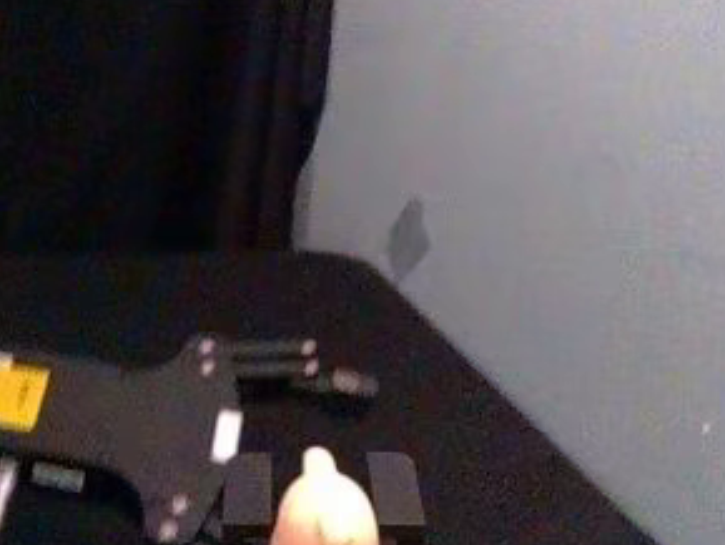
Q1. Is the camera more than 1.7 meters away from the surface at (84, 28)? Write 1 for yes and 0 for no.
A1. 0

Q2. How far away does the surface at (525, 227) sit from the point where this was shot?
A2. Approximately 0.678 meters.

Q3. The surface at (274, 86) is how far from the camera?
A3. Approximately 0.951 meters.

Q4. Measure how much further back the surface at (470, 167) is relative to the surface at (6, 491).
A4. 0.405 meters, approximately.

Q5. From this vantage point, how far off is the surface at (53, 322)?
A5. Close to 0.701 meters.

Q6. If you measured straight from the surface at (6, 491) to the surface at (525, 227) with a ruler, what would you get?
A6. About 0.428 meters, straight-line.

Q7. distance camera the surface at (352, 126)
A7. That's 0.914 meters.

